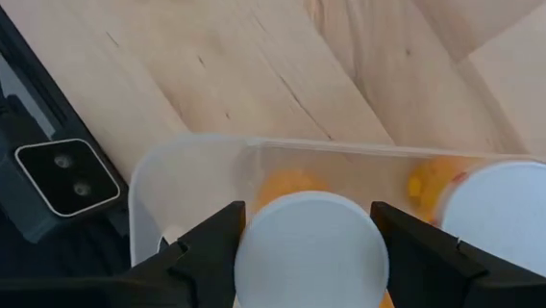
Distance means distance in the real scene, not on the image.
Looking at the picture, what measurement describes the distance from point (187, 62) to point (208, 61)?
13mm

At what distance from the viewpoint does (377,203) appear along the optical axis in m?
0.103

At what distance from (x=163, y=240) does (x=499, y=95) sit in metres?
0.216

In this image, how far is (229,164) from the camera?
19.3cm

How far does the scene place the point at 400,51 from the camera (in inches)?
6.47

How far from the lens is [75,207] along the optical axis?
16.5cm

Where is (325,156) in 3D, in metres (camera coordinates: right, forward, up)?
(0.030, 0.178, -0.001)

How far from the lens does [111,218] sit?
192mm

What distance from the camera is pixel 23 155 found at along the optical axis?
15.8cm

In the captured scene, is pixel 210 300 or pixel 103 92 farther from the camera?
pixel 103 92

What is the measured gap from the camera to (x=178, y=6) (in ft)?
0.612

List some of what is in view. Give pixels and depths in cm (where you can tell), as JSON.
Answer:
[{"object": "clear tub", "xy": [170, 178]}, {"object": "white-capped medicine bottle", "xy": [312, 265], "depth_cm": 9.7}]

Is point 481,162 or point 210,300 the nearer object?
point 210,300

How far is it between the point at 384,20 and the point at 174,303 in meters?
0.165

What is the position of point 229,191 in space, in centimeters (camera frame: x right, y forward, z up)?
(-2.7, 19.6, -2.3)

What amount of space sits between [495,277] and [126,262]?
212 millimetres

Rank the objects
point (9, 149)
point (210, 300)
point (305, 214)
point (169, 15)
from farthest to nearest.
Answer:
point (169, 15), point (9, 149), point (305, 214), point (210, 300)

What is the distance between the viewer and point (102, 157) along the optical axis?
0.200 meters
